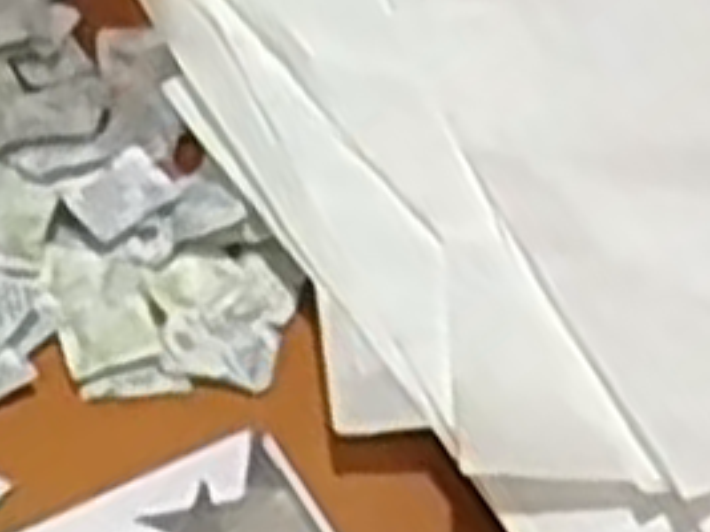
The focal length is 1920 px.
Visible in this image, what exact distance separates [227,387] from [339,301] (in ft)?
0.16

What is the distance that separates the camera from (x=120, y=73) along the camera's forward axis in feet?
2.53

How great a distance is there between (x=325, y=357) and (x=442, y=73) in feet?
0.43

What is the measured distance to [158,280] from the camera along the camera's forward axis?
27.83 inches

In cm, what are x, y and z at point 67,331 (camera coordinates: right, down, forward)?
(-10.4, 2.3, 69.0)

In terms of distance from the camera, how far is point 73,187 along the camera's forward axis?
0.72m

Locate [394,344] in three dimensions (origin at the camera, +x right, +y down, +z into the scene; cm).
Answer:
(1.4, 2.7, 66.8)

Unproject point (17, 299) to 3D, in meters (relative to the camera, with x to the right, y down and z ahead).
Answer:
(-0.121, 0.012, 0.686)

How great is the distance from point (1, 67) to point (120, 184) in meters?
0.08

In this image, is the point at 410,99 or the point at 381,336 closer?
the point at 381,336

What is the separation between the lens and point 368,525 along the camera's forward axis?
655 mm

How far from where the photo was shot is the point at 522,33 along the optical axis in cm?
76.4

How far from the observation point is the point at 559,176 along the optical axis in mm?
722

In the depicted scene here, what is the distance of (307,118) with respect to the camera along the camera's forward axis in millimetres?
726

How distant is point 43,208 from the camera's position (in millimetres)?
711

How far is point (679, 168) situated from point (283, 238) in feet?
0.49

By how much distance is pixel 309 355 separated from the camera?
688mm

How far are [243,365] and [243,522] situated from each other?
15.8 centimetres

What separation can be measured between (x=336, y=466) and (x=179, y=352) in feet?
0.24
